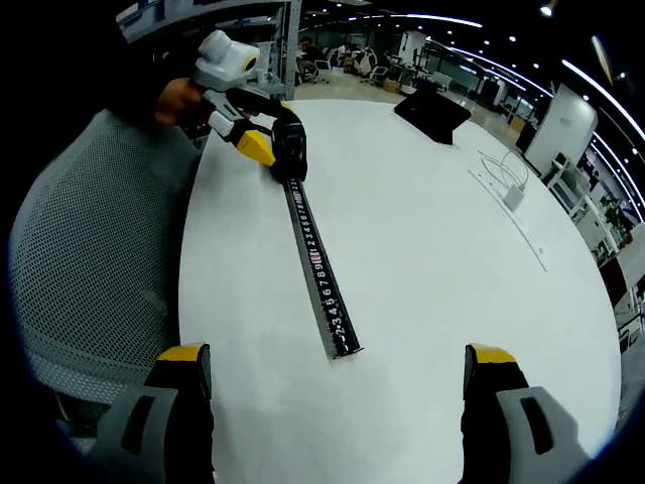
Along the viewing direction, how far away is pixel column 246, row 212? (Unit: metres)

0.265 m

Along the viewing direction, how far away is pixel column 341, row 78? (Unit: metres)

3.803 m

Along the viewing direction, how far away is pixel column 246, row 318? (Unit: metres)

0.187 m

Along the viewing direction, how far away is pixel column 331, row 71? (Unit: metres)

3.937 m

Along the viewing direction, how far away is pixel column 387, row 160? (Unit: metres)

0.373 m

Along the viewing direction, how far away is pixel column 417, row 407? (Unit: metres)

0.147 m

